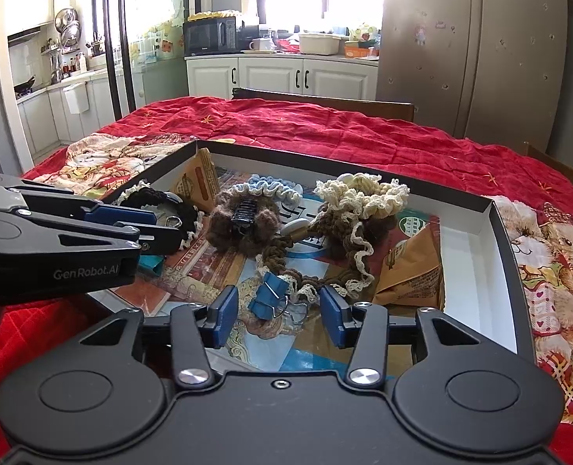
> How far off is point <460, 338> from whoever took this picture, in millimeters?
It's about 72 mm away.
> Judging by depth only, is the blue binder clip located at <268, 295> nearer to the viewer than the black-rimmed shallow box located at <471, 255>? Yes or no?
Yes
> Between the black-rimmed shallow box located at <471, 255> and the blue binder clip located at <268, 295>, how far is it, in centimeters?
Estimated: 17.8 cm.
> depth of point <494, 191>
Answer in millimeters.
I'd say 300 mm.
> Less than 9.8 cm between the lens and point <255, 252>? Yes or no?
No
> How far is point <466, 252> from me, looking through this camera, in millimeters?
The camera is 218 mm from point <466, 252>.
